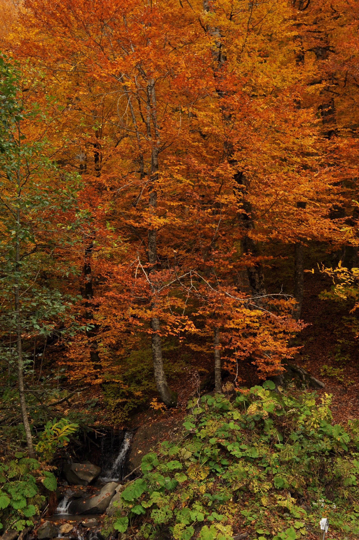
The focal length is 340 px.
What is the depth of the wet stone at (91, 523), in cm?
716.0
